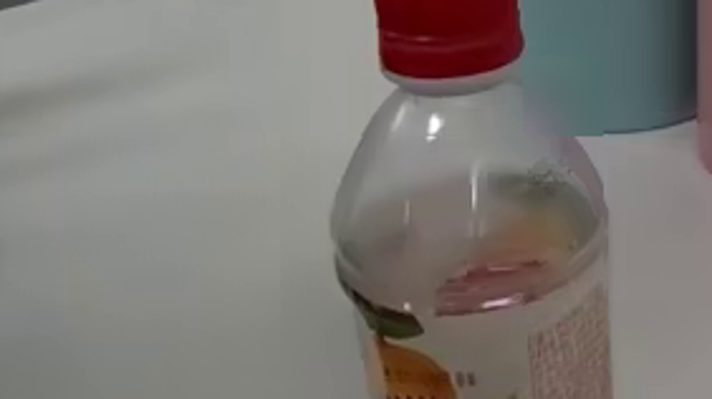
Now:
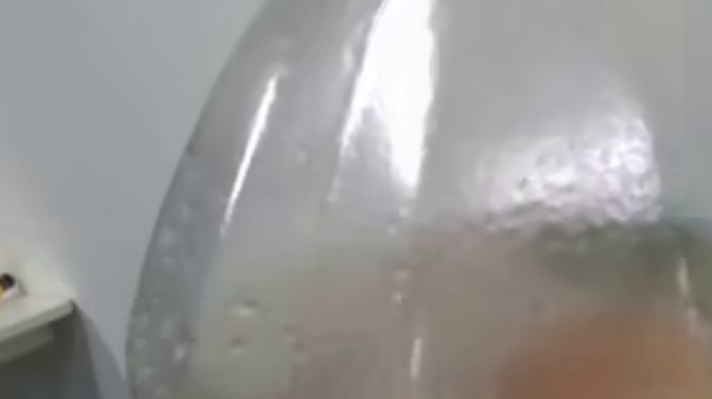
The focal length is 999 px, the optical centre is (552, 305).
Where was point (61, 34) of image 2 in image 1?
out of view
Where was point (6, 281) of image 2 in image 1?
out of view
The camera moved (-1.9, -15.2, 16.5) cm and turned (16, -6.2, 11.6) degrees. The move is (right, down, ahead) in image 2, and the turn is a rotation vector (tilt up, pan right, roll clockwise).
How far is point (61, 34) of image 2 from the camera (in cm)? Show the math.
In image 1: out of view, so can't triangulate
Estimated depth ≈ 111.6 cm
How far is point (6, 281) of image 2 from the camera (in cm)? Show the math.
In image 1: out of view, so can't triangulate
Estimated depth ≈ 169.0 cm
